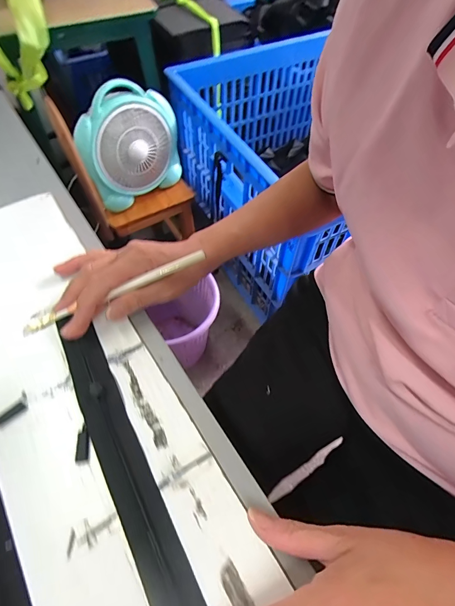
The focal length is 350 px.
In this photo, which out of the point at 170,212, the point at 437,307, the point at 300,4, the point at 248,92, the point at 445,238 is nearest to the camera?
the point at 445,238

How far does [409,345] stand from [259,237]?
8.02 inches

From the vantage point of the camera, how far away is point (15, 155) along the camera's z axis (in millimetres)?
473

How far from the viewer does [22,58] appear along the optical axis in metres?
0.721

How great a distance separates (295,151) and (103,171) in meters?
0.717

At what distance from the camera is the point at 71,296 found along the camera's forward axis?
1.058ft

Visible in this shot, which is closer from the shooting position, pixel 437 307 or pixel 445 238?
pixel 445 238

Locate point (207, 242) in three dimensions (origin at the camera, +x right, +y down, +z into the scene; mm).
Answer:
(-21, -66, 375)

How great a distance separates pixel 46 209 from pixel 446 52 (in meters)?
0.421

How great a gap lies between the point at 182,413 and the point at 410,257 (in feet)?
0.690

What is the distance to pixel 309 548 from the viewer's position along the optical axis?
22.4 centimetres

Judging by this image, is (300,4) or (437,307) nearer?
(437,307)

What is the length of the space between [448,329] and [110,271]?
0.273m

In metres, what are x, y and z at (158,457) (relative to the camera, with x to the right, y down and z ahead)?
(-0.054, 0.120, 0.270)

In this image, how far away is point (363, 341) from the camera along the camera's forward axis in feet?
1.151

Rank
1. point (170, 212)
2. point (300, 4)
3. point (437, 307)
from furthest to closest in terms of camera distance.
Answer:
point (300, 4) → point (170, 212) → point (437, 307)

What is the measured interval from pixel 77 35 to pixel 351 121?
74.6 centimetres

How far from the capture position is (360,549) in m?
0.213

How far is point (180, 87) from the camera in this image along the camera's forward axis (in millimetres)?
886

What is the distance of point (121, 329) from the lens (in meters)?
0.327

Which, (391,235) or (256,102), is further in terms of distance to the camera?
(256,102)

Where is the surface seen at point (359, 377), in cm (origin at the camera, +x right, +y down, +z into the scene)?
(13.7, 7.7, 36.0)

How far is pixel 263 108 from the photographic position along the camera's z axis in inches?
43.86
